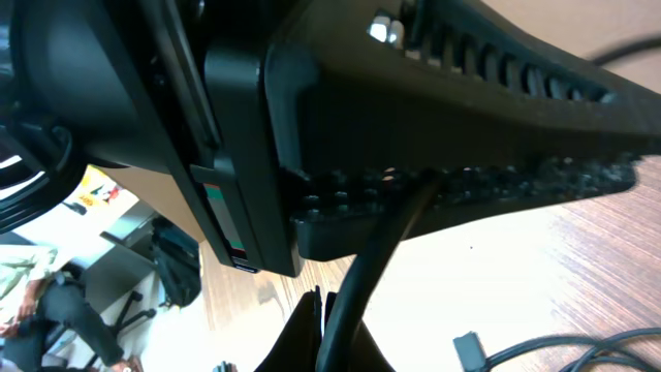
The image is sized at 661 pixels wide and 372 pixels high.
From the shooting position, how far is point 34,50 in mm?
69

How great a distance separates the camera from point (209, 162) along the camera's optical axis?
66 mm

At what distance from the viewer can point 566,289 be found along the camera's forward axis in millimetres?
379

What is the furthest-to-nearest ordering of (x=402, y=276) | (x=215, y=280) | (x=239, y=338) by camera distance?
(x=215, y=280) → (x=239, y=338) → (x=402, y=276)

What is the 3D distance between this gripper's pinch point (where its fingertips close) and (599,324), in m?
0.39

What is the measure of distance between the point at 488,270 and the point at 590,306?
0.365 feet

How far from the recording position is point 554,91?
0.07 meters

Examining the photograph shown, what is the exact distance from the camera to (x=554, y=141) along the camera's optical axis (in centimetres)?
6.2

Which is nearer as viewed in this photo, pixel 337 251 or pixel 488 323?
pixel 337 251

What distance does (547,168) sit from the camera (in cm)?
7.6

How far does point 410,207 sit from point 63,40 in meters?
0.08

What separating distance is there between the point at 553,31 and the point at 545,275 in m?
0.36

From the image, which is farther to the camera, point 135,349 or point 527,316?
point 135,349

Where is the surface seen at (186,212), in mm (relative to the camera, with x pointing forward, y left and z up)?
(854, 359, -69)

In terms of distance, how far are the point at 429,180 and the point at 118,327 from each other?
289.7 cm

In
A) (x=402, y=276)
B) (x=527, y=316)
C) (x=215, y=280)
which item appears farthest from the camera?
(x=215, y=280)

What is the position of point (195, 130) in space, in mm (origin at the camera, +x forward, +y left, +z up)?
(63, 25, 10)

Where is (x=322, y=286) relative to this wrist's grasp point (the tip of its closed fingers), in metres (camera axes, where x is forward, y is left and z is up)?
(0.486, 0.007, -0.141)

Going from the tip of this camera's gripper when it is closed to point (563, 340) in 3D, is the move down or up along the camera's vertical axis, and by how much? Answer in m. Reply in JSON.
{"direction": "down", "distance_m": 0.130}

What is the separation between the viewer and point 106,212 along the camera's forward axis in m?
1.86

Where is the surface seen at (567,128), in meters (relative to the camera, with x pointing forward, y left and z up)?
(0.061, -0.044, 0.010)

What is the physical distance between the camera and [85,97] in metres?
0.07

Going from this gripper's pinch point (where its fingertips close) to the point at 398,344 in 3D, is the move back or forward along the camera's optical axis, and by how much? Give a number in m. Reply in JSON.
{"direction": "forward", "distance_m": 0.352}

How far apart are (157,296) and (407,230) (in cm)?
264.2

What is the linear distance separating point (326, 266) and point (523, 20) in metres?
0.52

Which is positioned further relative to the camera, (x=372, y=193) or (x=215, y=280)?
(x=215, y=280)

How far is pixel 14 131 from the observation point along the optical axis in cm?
7.9
